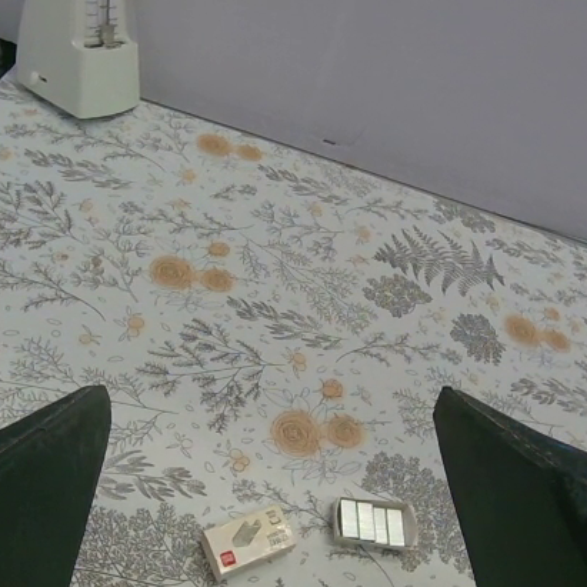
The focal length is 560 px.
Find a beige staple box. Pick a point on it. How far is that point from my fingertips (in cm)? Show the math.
Where the fingertips would meet: pixel (273, 402), depth ≈ 14.9 cm
Beige staple box: pixel (256, 537), depth ≈ 36.1 cm
Forward = object depth − fingertip depth = 36.1 − 14.9 = 21.2 cm
Right of the fingertips ≈ -1.3 cm
Down from the fingertips ≈ 11.3 cm
Total distance = √(forward² + right² + down²) = √(21.2² + (-1.3)² + 11.3²) = 24.1 cm
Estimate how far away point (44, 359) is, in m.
0.42
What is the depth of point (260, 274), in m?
0.53
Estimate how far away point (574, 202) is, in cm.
69.9
